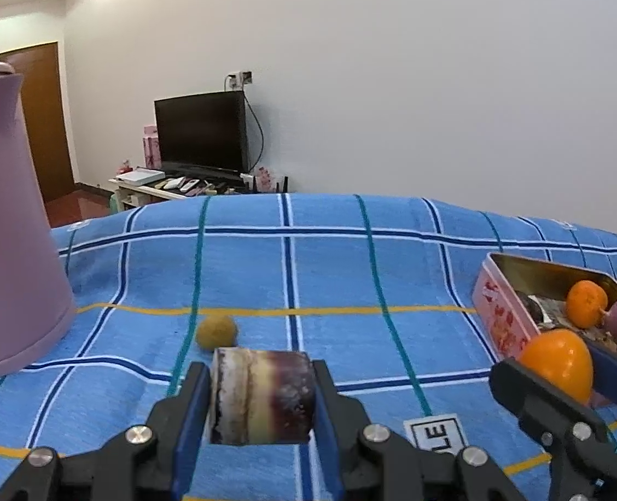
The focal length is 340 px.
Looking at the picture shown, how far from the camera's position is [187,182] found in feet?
6.050

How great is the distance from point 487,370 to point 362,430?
0.188 m

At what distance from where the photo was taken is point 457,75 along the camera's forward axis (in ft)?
3.526

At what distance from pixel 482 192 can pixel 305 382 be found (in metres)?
1.317

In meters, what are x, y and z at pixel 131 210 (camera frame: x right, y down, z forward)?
(-0.187, -0.047, 0.321)

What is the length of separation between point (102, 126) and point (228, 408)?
350.9 cm

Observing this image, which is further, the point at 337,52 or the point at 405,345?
the point at 337,52

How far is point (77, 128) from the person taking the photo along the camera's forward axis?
308.2 cm

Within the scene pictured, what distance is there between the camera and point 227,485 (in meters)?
0.130

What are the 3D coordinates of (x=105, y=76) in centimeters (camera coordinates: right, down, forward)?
(-179.5, -171.2, 239.9)

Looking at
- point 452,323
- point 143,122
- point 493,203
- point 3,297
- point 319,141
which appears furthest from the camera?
point 143,122

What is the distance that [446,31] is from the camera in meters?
1.022

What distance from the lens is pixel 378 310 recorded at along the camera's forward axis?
27.3 centimetres

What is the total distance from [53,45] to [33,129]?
1.146m

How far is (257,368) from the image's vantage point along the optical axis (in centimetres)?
10.2

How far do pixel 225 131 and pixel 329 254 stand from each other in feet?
5.105

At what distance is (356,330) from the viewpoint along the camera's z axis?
25.1 cm

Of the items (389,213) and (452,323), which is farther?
(389,213)

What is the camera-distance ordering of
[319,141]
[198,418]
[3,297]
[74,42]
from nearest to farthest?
1. [198,418]
2. [3,297]
3. [319,141]
4. [74,42]

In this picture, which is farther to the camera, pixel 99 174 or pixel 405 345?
pixel 99 174

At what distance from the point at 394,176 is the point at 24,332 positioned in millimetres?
1395

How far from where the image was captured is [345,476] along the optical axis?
0.065 metres

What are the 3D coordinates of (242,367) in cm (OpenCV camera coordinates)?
(-2.1, 3.7, 10.0)
